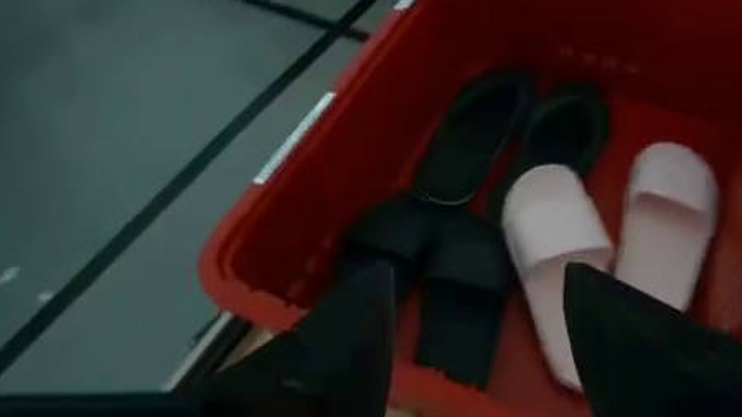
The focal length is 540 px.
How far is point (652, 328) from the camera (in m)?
0.075
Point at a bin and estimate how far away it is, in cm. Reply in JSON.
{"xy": [698, 46], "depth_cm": 61.5}
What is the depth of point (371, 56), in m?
0.554
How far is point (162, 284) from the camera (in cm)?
158.1
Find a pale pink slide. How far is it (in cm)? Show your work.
Pixel: (671, 188)
Edges: (624, 217), (713, 232)
Span in pixels = √((713 − 624)² + (232 − 217)²) = 90 px
Real span ≈ 9.5 cm
Depth = focal length × real span / span in pixels = 540 × 9.5 / 90 = 57.0 cm
